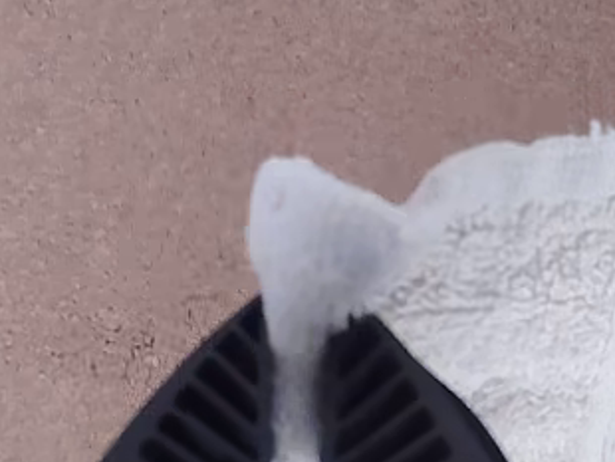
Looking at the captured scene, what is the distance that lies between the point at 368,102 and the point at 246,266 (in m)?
0.047

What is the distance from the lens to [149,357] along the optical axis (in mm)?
249

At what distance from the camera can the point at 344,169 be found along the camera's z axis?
252 millimetres

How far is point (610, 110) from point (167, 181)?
0.355 feet

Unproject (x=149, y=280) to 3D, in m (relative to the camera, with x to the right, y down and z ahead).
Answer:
(-0.036, 0.011, 0.249)

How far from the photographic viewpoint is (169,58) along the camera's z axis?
25.0 centimetres

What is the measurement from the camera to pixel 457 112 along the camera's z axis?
25.6 centimetres

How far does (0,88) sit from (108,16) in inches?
1.19

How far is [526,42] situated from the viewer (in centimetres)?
25.7

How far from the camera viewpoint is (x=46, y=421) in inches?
9.70

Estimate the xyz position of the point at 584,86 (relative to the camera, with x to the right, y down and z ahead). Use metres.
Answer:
(0.068, -0.035, 0.259)

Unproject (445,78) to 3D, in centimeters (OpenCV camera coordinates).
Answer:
(3.3, -3.6, 25.6)

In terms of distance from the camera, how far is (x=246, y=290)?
0.252 metres

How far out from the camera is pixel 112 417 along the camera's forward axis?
24.8 centimetres

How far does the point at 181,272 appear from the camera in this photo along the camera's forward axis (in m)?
0.249

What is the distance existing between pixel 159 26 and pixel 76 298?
6.6 cm

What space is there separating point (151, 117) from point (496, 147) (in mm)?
81

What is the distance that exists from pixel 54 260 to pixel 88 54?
1.91 inches
